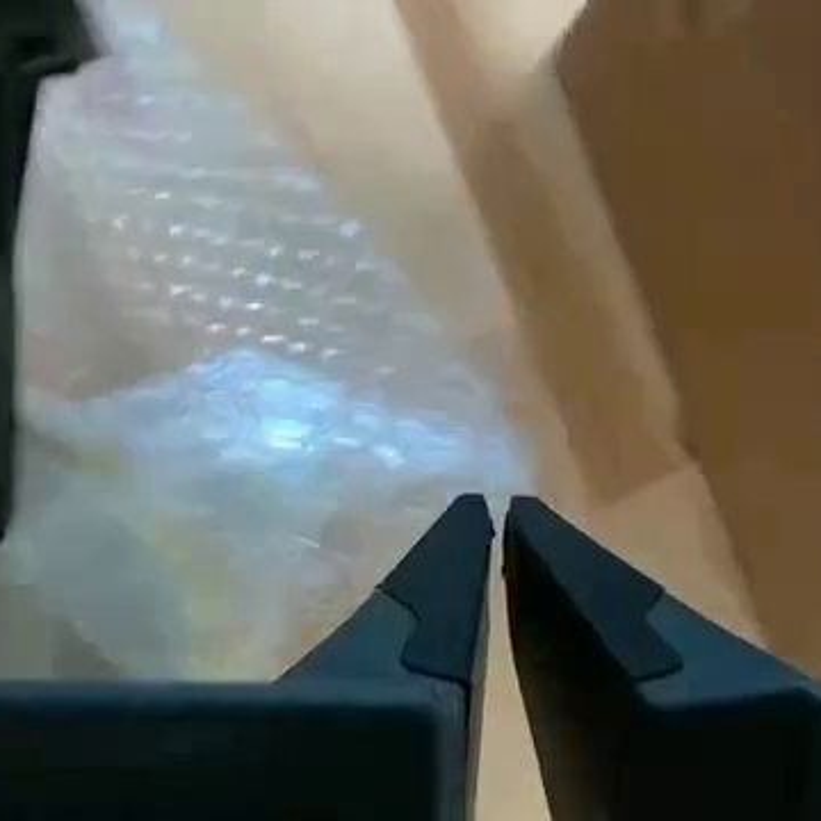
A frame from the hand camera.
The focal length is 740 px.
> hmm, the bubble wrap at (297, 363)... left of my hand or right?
Going by the photo, left.
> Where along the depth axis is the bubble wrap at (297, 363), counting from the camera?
The camera is 8.4 inches from the bubble wrap at (297, 363).
